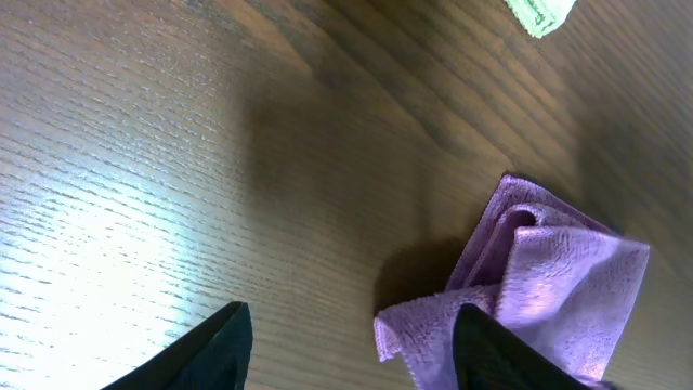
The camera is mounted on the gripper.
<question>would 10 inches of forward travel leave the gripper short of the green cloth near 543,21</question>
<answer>no</answer>
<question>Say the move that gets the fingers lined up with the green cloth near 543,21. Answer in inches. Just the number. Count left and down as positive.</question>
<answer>[-4.1, -2.9]</answer>
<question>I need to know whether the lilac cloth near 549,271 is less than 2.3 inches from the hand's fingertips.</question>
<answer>no</answer>
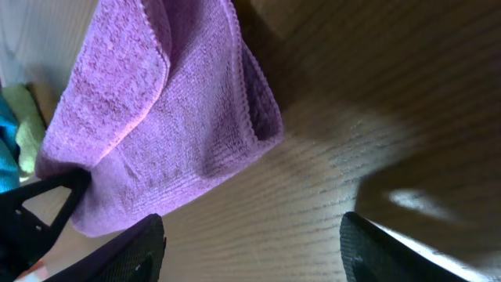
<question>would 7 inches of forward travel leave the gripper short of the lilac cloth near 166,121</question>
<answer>no</answer>
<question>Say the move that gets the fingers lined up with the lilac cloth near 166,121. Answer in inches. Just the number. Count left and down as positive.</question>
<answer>[2.0, -0.7]</answer>
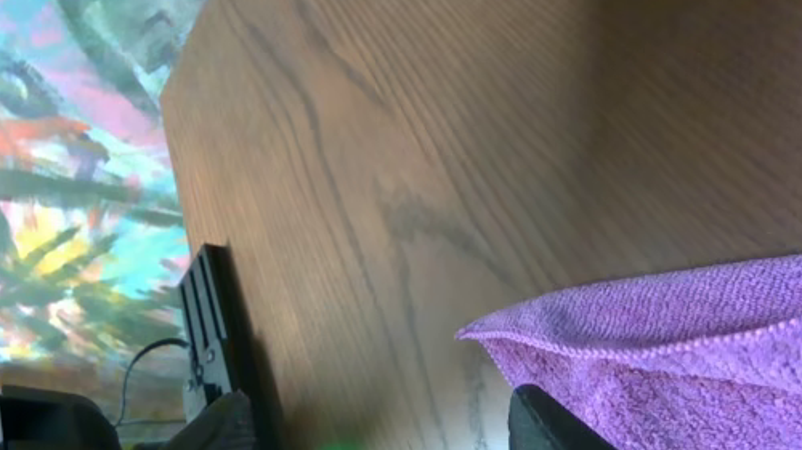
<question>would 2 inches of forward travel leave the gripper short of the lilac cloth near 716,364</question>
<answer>yes</answer>
